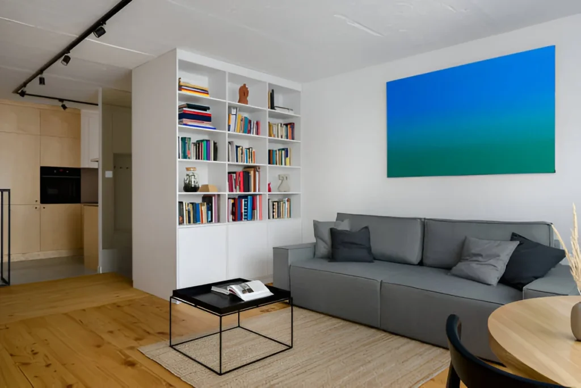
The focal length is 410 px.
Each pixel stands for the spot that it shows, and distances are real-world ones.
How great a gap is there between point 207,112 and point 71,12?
64.7 inches

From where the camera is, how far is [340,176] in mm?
5094

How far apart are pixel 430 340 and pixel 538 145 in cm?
197

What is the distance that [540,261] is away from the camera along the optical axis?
2809 mm

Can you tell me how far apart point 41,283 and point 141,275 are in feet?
4.69

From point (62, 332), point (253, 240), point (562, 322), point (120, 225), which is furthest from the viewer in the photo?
point (120, 225)

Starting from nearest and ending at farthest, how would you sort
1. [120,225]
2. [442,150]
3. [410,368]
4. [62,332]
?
[410,368]
[62,332]
[442,150]
[120,225]

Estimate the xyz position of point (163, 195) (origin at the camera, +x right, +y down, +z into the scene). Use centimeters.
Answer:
(-135, 2, 434)

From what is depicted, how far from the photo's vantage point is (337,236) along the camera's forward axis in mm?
3980

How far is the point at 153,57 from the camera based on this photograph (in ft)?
14.6

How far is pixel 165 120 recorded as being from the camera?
14.2 feet

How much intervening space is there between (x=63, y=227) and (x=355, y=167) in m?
5.31

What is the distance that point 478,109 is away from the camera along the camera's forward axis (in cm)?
389

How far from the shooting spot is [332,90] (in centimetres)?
518

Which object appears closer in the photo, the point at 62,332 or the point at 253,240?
the point at 62,332

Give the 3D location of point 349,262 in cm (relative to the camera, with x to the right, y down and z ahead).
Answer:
(56, 65, 384)

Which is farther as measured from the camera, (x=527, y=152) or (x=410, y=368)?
(x=527, y=152)

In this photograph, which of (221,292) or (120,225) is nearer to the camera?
(221,292)

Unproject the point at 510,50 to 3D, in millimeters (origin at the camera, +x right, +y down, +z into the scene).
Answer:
(2018, -1309, 3723)

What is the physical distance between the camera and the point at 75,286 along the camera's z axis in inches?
193

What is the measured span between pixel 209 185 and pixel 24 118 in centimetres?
425

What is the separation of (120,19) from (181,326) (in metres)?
2.65

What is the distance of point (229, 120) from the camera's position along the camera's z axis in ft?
15.6
